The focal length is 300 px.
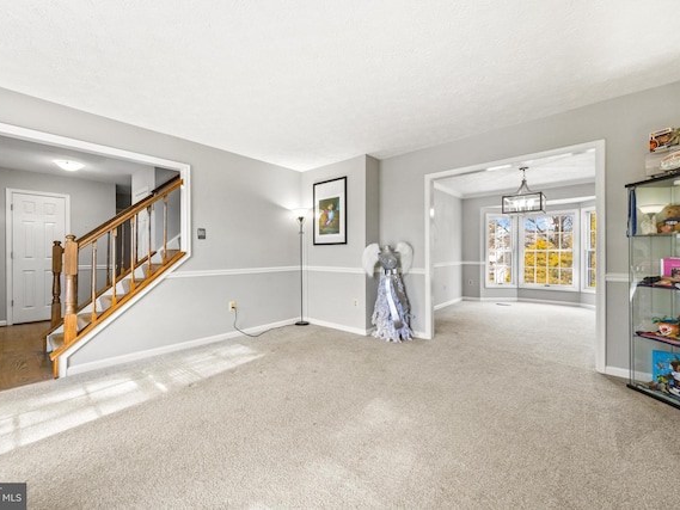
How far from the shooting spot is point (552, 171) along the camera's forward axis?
5145mm

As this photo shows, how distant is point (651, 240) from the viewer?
259 cm

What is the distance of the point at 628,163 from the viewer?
2.72 meters

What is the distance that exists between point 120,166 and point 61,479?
4194 mm

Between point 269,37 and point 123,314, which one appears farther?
point 123,314

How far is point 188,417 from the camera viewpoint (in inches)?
77.8

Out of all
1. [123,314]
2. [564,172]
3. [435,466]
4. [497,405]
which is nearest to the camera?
[435,466]

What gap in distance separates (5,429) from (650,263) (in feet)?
15.8

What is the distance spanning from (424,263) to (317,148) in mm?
1992

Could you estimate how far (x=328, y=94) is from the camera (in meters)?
2.54

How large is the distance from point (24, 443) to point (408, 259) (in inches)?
146

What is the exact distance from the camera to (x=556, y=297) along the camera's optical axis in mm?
6524

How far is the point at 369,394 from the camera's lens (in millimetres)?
2353

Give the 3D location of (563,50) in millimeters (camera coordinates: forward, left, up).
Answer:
(2071, -1469, 1351)

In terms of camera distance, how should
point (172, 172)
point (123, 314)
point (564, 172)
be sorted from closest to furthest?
1. point (123, 314)
2. point (172, 172)
3. point (564, 172)

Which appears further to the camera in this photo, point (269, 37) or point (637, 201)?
point (637, 201)

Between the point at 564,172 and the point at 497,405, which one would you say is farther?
the point at 564,172

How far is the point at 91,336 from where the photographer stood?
2.72m

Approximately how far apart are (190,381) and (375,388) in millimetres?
1575

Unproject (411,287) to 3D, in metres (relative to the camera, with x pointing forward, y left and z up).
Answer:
(4.04, -0.93, -0.43)

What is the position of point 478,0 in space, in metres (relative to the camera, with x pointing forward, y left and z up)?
(1.63, -0.73, 1.34)

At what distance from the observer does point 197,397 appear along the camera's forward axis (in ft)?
7.42

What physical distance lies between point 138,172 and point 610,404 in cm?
601
